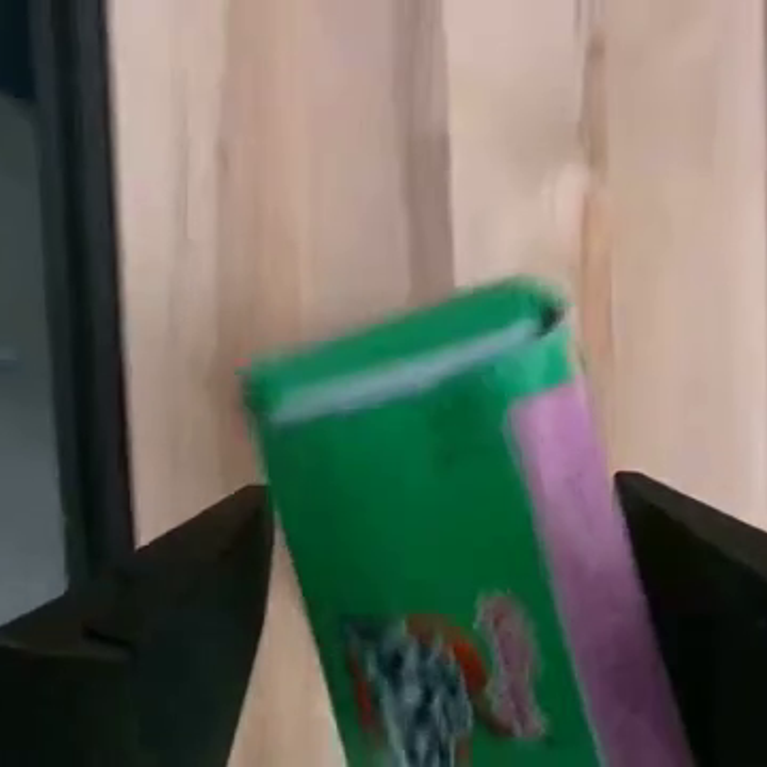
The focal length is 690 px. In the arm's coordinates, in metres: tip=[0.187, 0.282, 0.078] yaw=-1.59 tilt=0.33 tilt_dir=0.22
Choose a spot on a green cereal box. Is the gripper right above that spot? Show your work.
Green cereal box: at (448, 531)
Where the gripper would land: (452, 500)
Error right in the image ~ 0.000 m
Error up in the image ~ 0.005 m, after correcting for the viewing angle (in raw pixels, the point is below the landing spot)
Image right, in the arm's axes = (cos(yaw), sin(yaw)) = (cos(-1.59), sin(-1.59)) = (-0.019, -1.000)
Image up, in the arm's axes = (-sin(yaw), cos(yaw)) = (1.000, -0.019)
Move = error right * image right + error up * image up = 0.000 * (-0.019, -1.000) + 0.005 * (1.000, -0.019) = (0.005, 0.000) m
New position = tip + move = (0.187, 0.282) + (0.005, 0.000) = (0.192, 0.282) m
Length of the move = sqrt(0.005**2 + 0.000**2) = 0.005 m
Lined up (within 0.02 m)? 0.005 < 0.02, so yes
